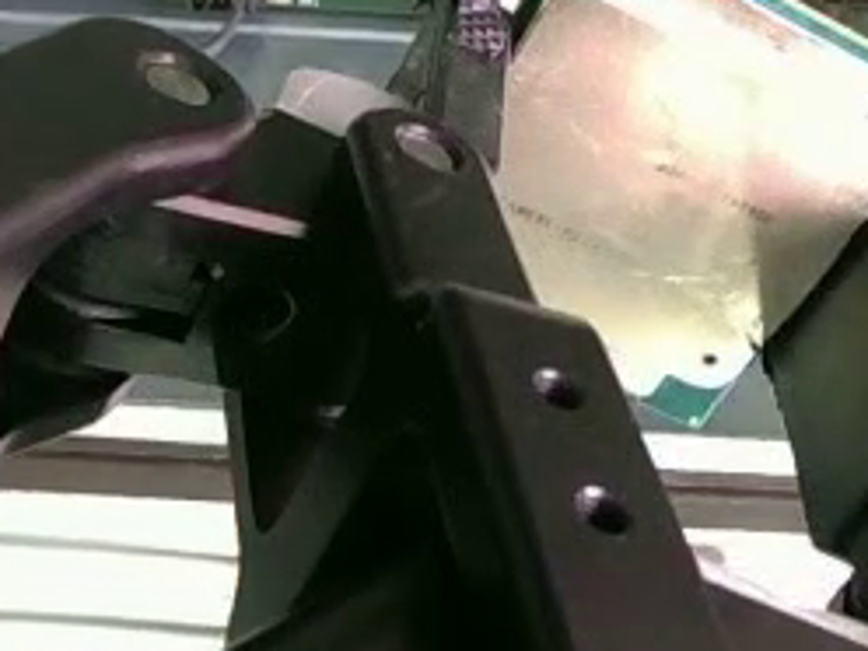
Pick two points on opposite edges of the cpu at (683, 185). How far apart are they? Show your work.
Physical span ≈ 4.2 cm
Edge pixels: (504, 87), (829, 266)
Span in pixels = √((829 - 504)² + (266 - 87)²) = 371 px
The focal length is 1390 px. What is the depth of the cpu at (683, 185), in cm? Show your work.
Distance from the camera = focal length × physical span / span in pixels = 1390 × 4.2 / 371 = 15.7 cm
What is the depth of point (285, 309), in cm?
11.4
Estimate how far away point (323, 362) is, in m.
0.110
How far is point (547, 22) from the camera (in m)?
0.145
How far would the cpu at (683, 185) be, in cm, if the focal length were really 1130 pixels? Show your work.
Distance from the camera = focal length × physical span / span in pixels = 1130 × 4.2 / 371 = 12.8 cm
